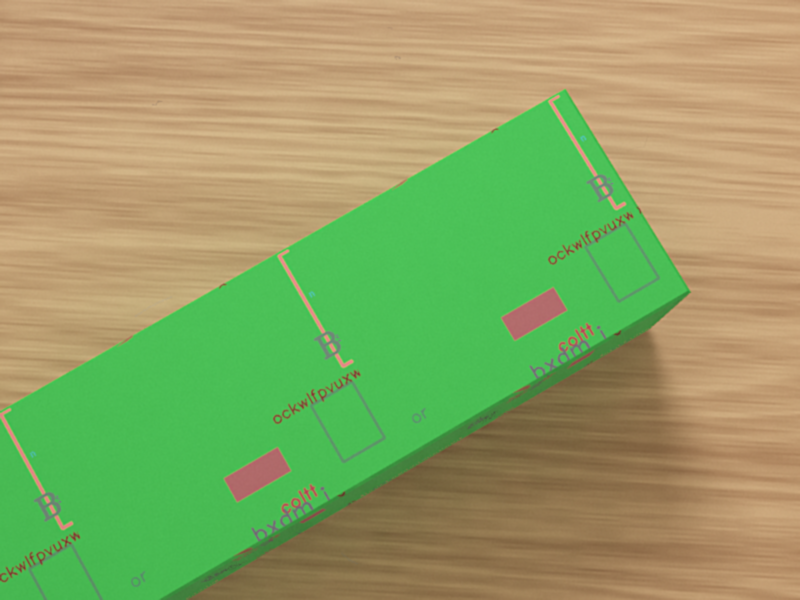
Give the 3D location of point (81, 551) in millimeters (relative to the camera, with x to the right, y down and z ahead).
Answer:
(-81, 64, 407)

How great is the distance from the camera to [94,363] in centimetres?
41.4

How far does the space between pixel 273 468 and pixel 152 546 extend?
0.036m

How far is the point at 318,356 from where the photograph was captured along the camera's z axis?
414 mm

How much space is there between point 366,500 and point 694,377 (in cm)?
10.6

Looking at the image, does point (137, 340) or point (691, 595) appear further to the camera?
point (691, 595)

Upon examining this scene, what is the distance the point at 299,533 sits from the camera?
47.6cm

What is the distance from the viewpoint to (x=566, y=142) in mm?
422

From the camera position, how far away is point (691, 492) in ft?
1.578

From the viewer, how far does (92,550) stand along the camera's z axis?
1.334ft

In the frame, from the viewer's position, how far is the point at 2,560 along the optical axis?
1.334 ft

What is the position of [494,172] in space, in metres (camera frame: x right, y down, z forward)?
(0.025, -0.033, 0.421)

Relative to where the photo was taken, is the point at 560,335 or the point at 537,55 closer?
the point at 560,335

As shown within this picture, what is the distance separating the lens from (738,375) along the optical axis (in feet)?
1.595

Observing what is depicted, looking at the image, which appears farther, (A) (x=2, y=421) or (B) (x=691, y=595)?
(B) (x=691, y=595)

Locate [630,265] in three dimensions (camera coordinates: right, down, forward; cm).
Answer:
(6.0, -0.9, 41.7)

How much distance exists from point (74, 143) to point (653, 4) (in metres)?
0.186

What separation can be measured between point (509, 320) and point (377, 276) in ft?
0.118

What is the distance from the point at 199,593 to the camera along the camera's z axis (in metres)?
0.477

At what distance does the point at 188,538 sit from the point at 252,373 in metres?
0.045
